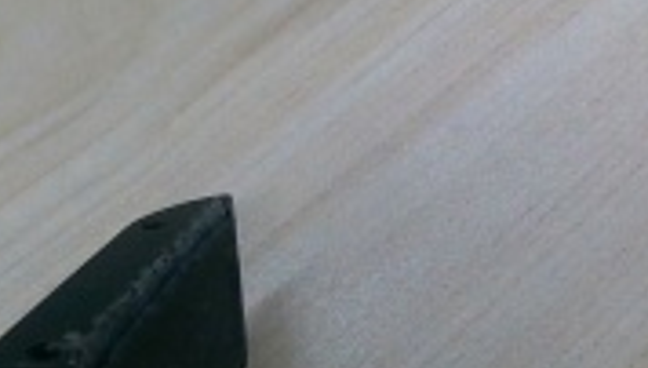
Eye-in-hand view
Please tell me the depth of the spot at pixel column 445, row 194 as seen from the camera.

116 millimetres.

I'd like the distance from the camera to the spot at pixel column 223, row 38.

137 millimetres.

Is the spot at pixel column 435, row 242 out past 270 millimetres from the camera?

No.

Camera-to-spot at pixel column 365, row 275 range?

112 millimetres.

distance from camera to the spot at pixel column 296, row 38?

134 millimetres.

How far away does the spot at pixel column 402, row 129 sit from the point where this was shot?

122 millimetres.

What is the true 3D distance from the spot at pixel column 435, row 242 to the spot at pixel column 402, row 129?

20 millimetres.

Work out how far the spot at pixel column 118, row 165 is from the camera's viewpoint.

128 millimetres.

